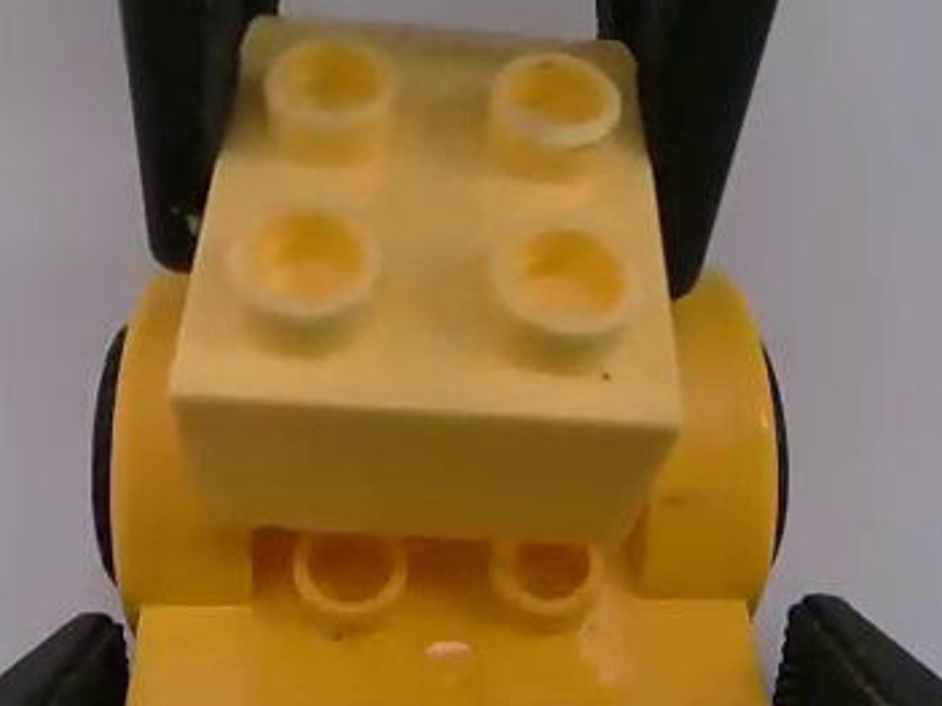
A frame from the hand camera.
(1) How far across, left or right, is the block seen at <428, 336> from the jaws? Measure in metres. Use a full sentence.
Solution: Measured sideways from the fingers, the position of the block seen at <428, 336> is 0.002 m left.
